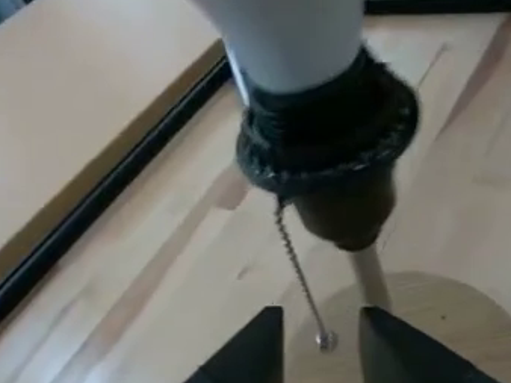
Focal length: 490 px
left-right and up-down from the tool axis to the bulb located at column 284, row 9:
0.01 m left / 0.07 m up
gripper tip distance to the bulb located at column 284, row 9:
0.07 m
